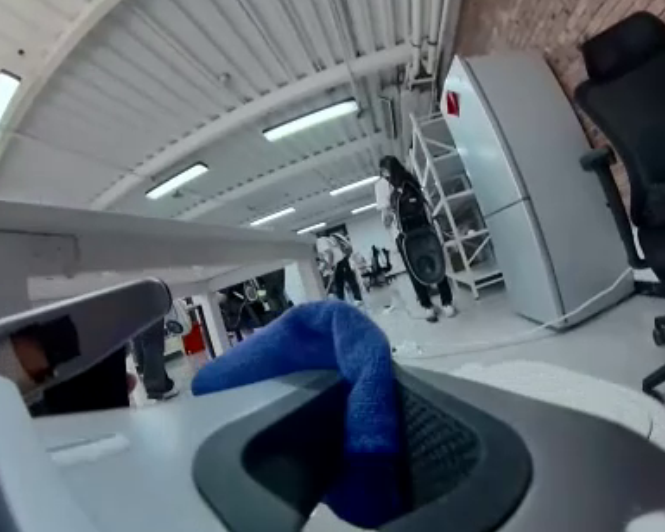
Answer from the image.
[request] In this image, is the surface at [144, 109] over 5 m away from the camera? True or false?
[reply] false
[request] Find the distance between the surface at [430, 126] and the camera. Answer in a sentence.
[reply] Relative to the camera, the surface at [430, 126] sits at a depth of 2.27 m.
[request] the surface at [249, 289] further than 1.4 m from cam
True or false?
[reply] true
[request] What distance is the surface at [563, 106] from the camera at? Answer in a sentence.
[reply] Along the camera's viewing axis, the surface at [563, 106] is 0.86 m out.
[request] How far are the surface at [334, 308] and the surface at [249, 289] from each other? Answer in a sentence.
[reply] The straight-line distance between the surface at [334, 308] and the surface at [249, 289] is 2.62 m.
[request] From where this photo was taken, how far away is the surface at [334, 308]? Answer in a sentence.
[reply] The camera is separated from the surface at [334, 308] by 0.11 m.
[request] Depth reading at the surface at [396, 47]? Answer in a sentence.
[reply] From where the picture was taken, the surface at [396, 47] is about 2.21 m away.
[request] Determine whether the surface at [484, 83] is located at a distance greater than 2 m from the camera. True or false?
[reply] false
